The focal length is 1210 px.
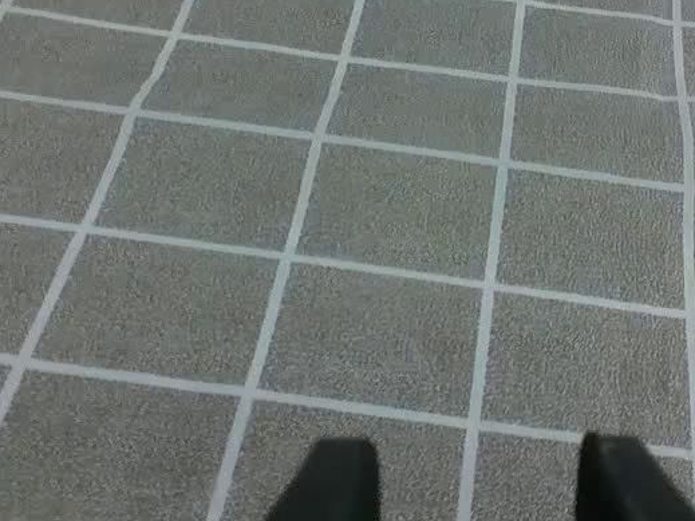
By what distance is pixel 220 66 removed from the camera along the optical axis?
33.6cm

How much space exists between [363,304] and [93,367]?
0.061 metres

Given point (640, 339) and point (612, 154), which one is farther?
point (612, 154)

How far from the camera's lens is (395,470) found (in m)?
0.250

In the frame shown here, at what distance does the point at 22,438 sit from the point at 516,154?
14.3cm

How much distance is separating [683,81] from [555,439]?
5.30 inches

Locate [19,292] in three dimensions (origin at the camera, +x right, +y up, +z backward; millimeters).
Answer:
(-73, -7, -278)

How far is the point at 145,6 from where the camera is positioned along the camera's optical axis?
0.352 metres

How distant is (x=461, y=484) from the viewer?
0.818ft

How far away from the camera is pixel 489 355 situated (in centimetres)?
27.2

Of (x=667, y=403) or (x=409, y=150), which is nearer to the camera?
(x=667, y=403)

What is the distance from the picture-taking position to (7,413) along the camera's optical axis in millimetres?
256

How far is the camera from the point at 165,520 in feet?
0.792

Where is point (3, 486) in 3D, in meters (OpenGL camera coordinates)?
(-0.067, -0.044, -0.245)

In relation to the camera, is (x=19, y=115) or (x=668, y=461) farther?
(x=19, y=115)

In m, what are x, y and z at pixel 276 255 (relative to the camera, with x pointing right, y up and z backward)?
(-0.017, 0.001, -0.289)

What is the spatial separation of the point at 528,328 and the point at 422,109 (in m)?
0.079

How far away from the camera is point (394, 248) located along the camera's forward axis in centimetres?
29.2

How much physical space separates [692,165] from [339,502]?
24.1 centimetres

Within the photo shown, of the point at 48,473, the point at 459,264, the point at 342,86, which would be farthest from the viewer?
the point at 342,86

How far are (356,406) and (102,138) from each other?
104mm

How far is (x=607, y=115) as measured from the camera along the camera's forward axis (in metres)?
0.330

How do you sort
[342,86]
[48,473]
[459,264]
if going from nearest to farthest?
[48,473], [459,264], [342,86]
